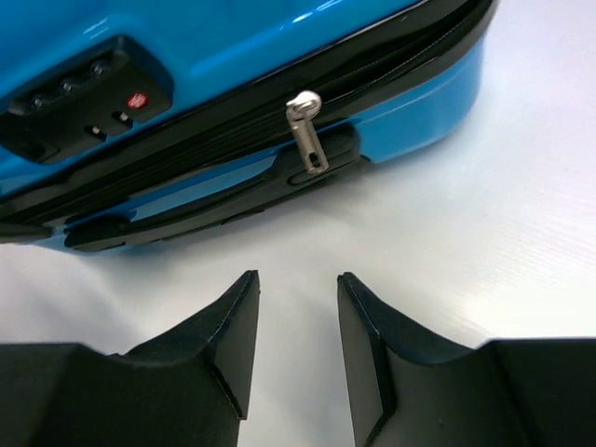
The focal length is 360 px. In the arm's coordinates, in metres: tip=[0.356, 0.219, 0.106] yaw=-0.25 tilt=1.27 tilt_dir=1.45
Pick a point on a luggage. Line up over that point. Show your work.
Luggage: pixel (147, 114)
Where the gripper would land: (365, 320)
Offset right in the image ≈ -0.051 m
Offset up in the image ≈ 0.071 m
Image right, in the arm's axes = (cos(yaw), sin(yaw)) = (cos(-0.25), sin(-0.25)) = (0.969, -0.247)
Image up, in the arm's axes = (-sin(yaw), cos(yaw)) = (0.247, 0.969)
Move = offset right × image right + offset up × image up = -0.051 × (0.969, -0.247) + 0.071 × (0.247, 0.969) = (-0.032, 0.081) m
New position = tip + move = (0.356, 0.219) + (-0.032, 0.081) = (0.324, 0.300) m
Distance to move = √((-0.032)² + 0.081²) = 0.087 m
Lined up already (within 0.02 m)? 0.087 ≥ 0.02, so no
